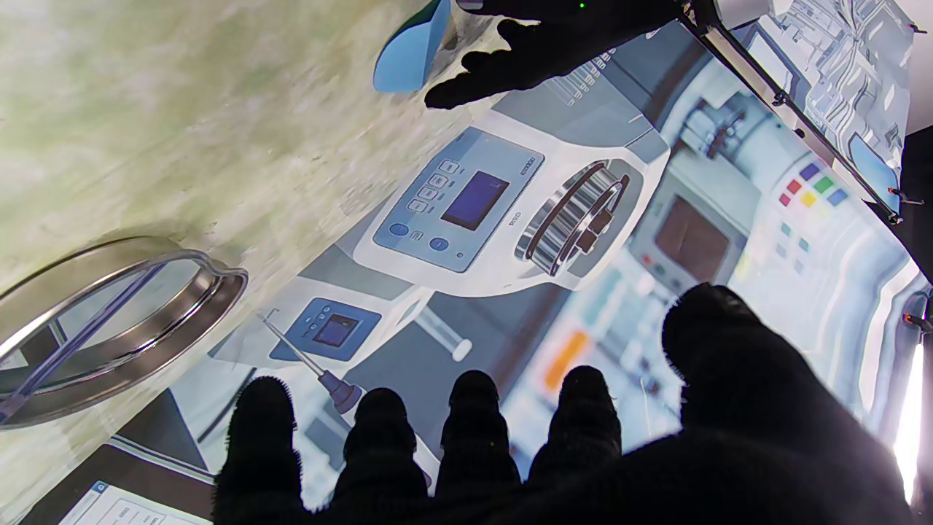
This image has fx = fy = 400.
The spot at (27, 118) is 0.000 m above the table.
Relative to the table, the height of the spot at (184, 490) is 0.094 m.
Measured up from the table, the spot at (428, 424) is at 0.279 m.
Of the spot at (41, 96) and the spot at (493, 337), the spot at (41, 96) is lower.
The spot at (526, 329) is 0.313 m above the table.
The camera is 0.113 m above the table.
